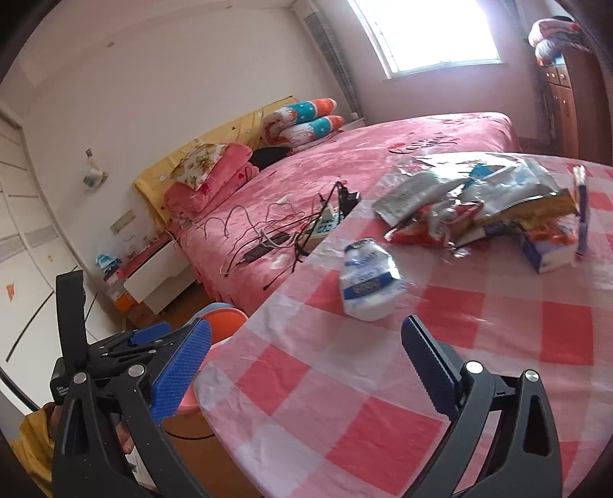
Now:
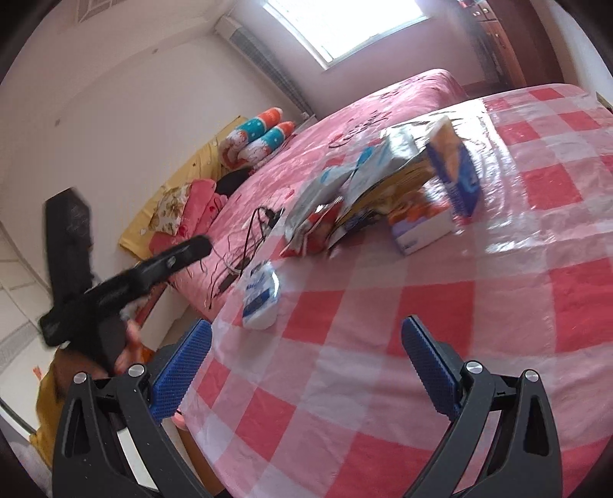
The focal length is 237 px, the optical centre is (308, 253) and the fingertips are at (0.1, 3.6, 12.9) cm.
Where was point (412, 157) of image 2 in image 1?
[559, 189]
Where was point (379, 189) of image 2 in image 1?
[531, 206]
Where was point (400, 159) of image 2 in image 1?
[546, 187]
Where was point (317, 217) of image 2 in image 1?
[464, 210]
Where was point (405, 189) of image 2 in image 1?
[550, 214]
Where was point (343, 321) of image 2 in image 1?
[490, 325]
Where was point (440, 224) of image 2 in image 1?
[568, 254]
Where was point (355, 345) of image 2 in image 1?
[508, 350]
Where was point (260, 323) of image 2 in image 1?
[373, 313]
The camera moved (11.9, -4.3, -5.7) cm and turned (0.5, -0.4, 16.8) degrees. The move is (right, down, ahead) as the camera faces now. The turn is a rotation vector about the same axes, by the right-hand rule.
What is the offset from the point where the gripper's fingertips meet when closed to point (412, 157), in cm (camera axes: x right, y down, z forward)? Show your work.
Match in image 1: (559, 189)
Lens distortion: too large to triangulate
Estimated depth ≈ 18.0 cm
Right of the camera ≈ 9.0 cm
Down from the camera ≈ -8.4 cm
From the fingertips = (right, down, depth) - fingertips = (9.0, -8.4, 18.0) - (0.1, 3.6, 12.9) = (8.9, -12.0, 5.1) cm
Between the fingers? no
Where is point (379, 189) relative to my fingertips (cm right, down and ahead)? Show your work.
Match in image 1: (531, 206)
Lens distortion: too large to triangulate
Estimated depth ≈ 19.3 cm
Right of the camera ≈ 6.1 cm
Down from the camera ≈ -5.5 cm
From the fingertips = (right, down, depth) - fingertips = (6.1, -5.5, 19.3) - (0.1, 3.6, 12.9) = (6.0, -9.1, 6.4) cm
Between the fingers? no
